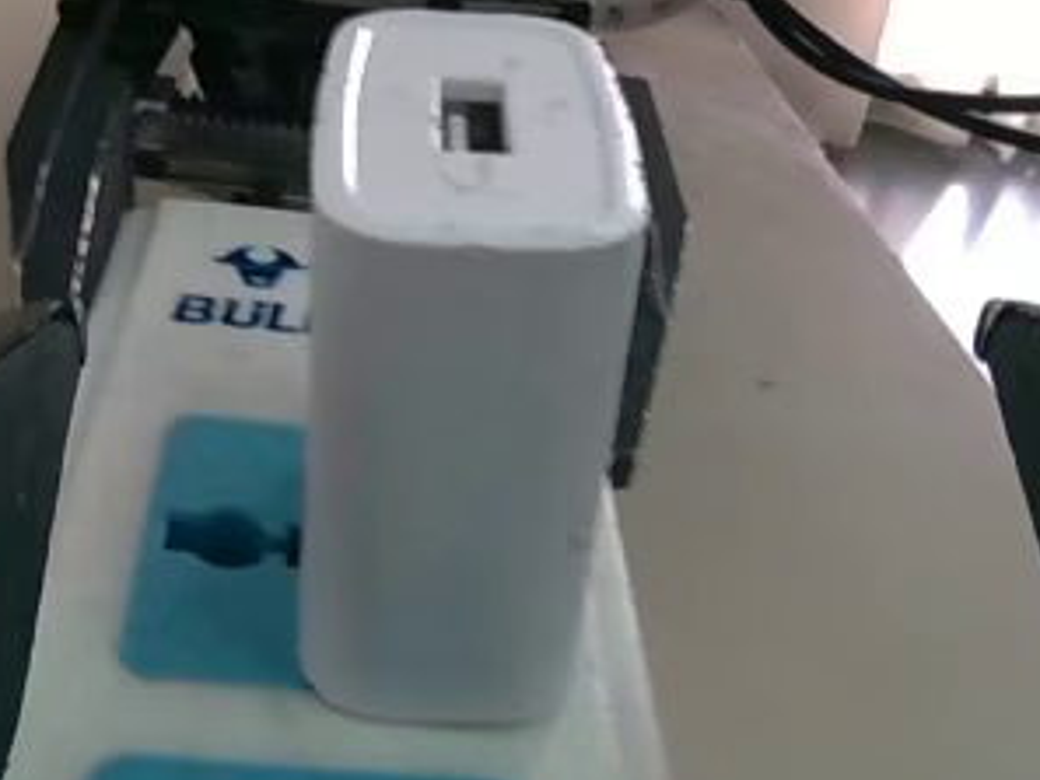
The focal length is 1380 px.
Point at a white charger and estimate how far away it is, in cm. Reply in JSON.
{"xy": [481, 197], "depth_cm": 10.4}
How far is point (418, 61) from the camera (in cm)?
11.8
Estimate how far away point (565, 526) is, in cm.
11.4
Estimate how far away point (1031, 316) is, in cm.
9.7
